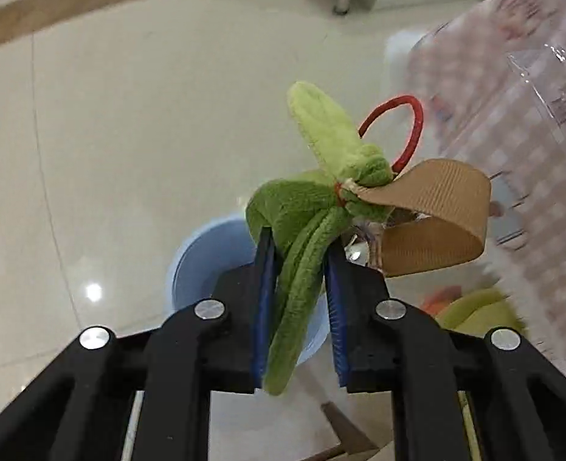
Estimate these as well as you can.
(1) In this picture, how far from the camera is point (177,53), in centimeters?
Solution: 96.8
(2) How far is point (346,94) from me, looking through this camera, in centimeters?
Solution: 100.6
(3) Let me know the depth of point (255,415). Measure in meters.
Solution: 0.705
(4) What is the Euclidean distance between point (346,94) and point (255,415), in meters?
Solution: 0.857
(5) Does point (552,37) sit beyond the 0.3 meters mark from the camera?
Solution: no
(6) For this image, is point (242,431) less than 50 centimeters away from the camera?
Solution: no
